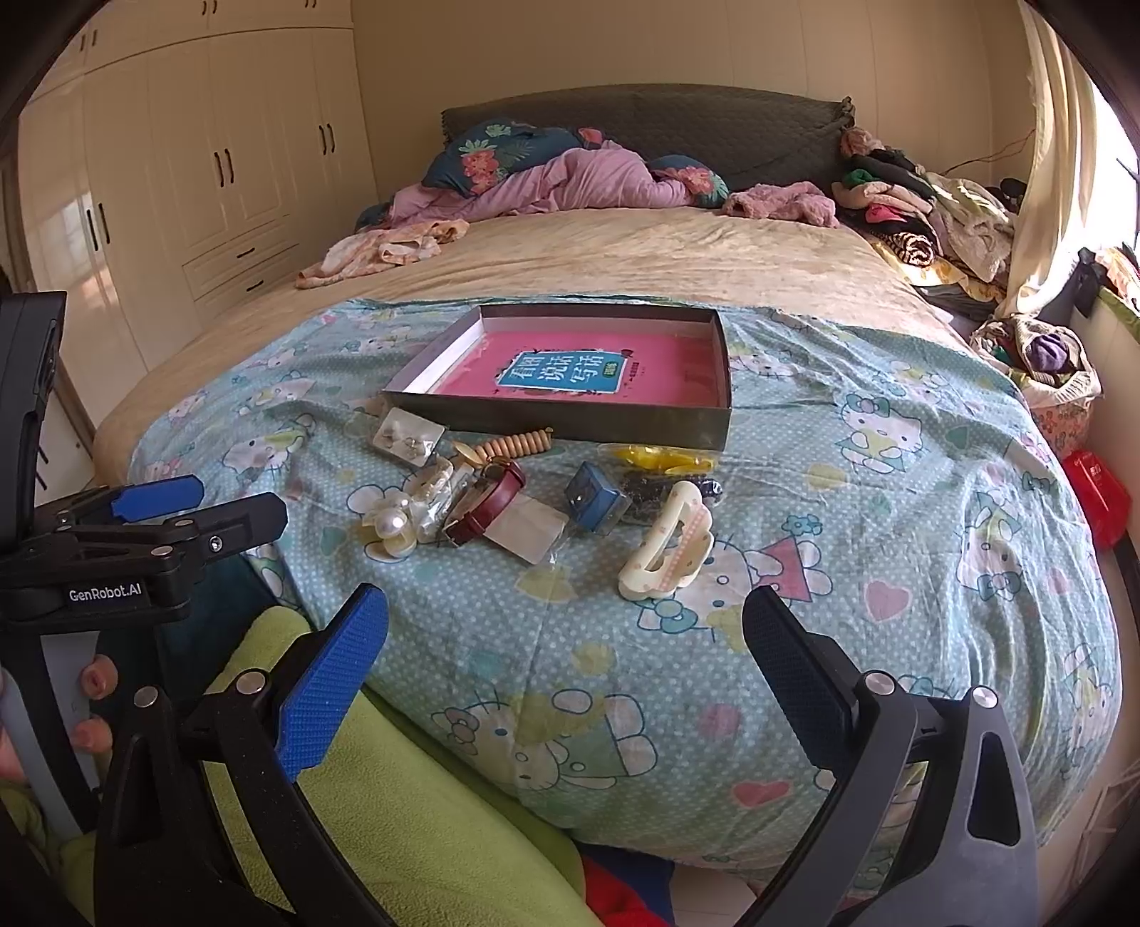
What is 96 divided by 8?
12
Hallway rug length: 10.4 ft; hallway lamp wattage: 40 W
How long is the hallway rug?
10.4 ft
Range to the earring card at 407,433? Reply in plain English.
Approximately 0.361 metres.
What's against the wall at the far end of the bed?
A dark quilted headboard
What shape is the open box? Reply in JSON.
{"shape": "rectangular"}
Say how far the shallow dark box at 562,421 is from the earring card at 407,433. Reply in plain English.
My estimate is 0.135 metres.
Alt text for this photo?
Gripper facing small accessories on a bed
